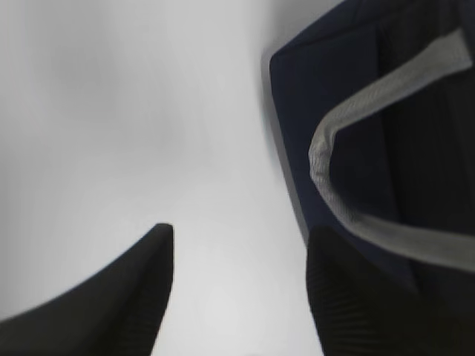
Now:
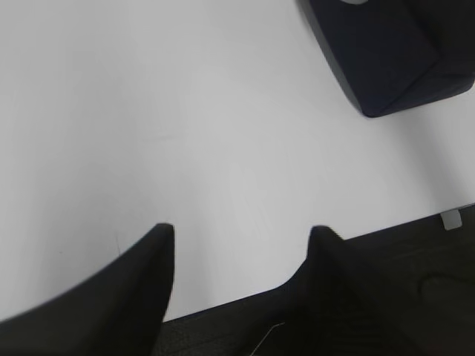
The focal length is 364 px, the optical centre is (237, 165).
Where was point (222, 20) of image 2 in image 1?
[163, 120]
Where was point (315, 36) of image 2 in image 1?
[281, 151]
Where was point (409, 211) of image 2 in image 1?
out of view
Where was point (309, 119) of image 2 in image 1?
[263, 271]
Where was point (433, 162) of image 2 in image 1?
hidden
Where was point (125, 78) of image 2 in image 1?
[22, 212]
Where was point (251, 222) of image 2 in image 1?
out of view
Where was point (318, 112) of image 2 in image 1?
[275, 261]
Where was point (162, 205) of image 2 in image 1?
out of view
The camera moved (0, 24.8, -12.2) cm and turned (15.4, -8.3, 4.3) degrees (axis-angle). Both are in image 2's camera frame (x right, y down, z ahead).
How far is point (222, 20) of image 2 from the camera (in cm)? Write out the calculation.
In image 1: (163, 120)
Lens distortion: small
Corrected for the turn = (163, 120) rotated by (-15.4, 8.3, -4.3) degrees = (217, 222)
Shift in y = 222 − 20 = 202 px
Pixels from centre = 222 − 165 = 57 px
Depth = (focal length × move down − pixels from centre × move ahead) ÷ shift = (364 × 24.8 − 57 × (-12.2)) ÷ 202 = (9027.2 − (-695.4)) ÷ 202 = 9722.6 ÷ 202 = 48.1 cm
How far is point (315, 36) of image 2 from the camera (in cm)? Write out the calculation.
In image 1: (281, 151)
Lens distortion: small
Corrected for the turn = (281, 151) rotated by (-15.4, 8.3, -4.3) degrees = (341, 246)
Shift in y = 246 − 36 = 210 px
Pixels from centre = 246 − 165 = 81 px
Depth = (focal length × move down − pixels from centre × move ahead) ÷ shift = (364 × 24.8 − 81 × (-12.2)) ÷ 210 = (9027.2 − (-988.2)) ÷ 210 = 10015.4 ÷ 210 = 47.7 cm
